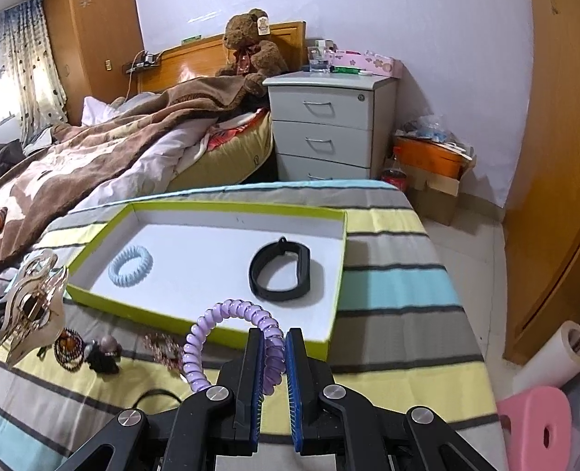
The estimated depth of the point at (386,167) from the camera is 1.068 metres.
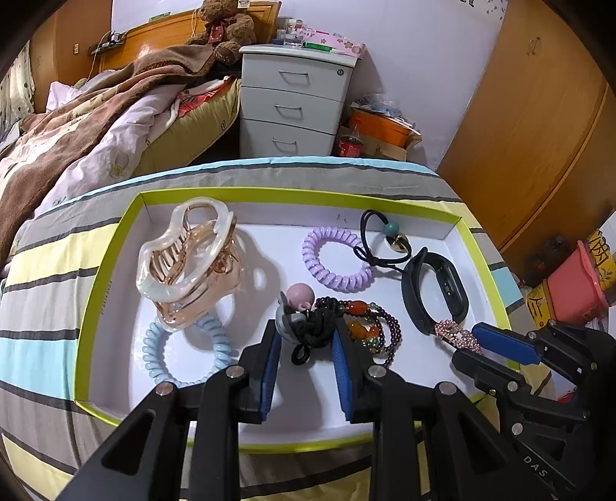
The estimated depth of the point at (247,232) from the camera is 0.171 metres.
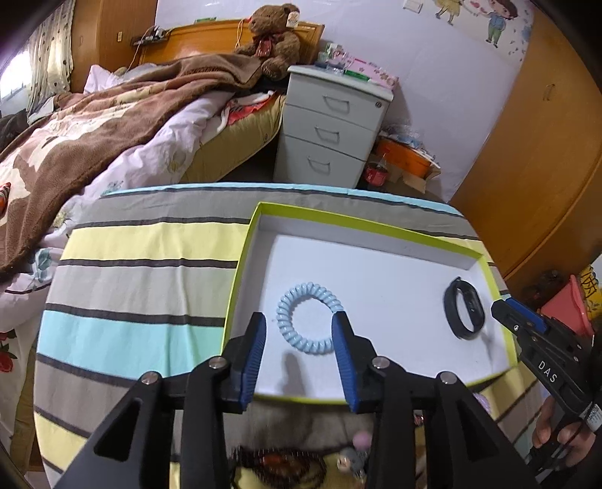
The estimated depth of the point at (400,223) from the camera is 0.271 metres.
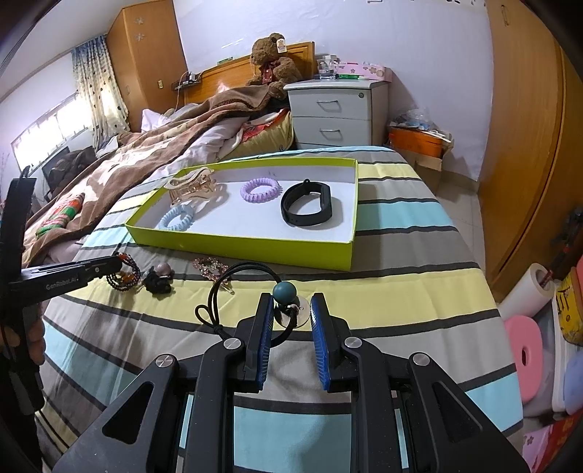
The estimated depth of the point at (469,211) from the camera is 0.904 metres.
